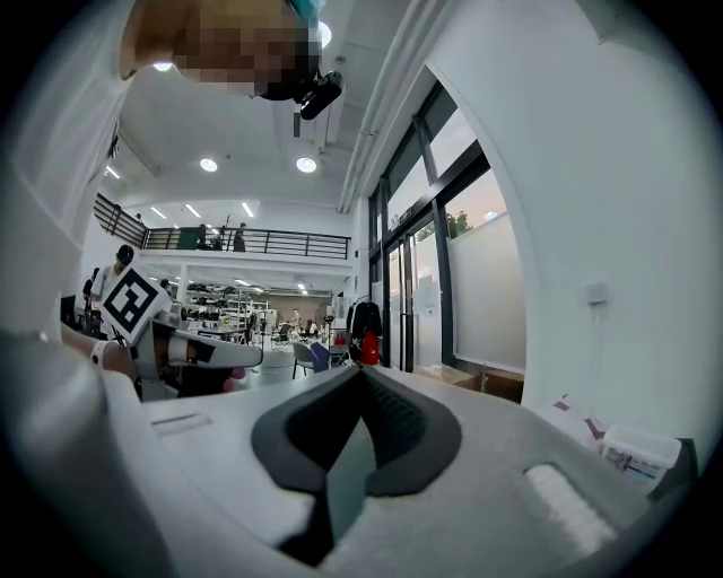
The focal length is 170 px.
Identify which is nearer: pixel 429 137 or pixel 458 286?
pixel 458 286

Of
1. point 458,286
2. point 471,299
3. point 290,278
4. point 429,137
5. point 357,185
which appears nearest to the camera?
point 471,299

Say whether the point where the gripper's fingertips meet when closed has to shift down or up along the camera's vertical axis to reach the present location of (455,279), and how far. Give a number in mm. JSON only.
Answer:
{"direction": "up", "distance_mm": 106}

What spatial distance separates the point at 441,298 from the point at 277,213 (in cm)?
540.6

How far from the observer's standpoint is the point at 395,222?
2.759 metres

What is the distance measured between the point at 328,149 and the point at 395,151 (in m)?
1.879

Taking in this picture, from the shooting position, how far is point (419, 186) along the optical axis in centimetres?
232.3

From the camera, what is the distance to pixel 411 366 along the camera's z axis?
7.244 feet

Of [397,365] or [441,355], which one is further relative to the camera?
[397,365]

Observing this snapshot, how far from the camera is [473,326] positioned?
1356 mm

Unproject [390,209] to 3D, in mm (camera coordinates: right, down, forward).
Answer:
(618, -1611, 3460)

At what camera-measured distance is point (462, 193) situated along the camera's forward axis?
1.531 m

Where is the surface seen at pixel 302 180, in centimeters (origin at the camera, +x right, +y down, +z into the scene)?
(-181.3, -320.9, 461.9)

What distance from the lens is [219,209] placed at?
4599mm

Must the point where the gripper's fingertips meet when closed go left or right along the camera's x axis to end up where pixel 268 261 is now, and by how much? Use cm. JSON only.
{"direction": "left", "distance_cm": 265.0}

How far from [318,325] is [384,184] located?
5.051 metres

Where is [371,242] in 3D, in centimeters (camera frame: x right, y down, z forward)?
(25.3, -110.8, 437.0)

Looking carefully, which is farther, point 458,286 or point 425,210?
point 425,210

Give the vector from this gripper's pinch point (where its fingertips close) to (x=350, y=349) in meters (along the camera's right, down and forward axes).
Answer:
(-0.206, 1.248, 3.193)

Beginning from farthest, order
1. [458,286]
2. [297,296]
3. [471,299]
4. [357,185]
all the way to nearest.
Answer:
[297,296]
[357,185]
[458,286]
[471,299]

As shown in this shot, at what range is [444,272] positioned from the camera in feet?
5.581

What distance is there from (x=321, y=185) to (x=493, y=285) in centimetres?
534.3

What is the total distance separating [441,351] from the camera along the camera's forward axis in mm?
1699

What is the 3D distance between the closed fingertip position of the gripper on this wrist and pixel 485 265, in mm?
1604

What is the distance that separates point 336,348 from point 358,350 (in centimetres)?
51.1

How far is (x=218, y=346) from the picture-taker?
0.483 ft

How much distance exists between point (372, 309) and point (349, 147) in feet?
13.309
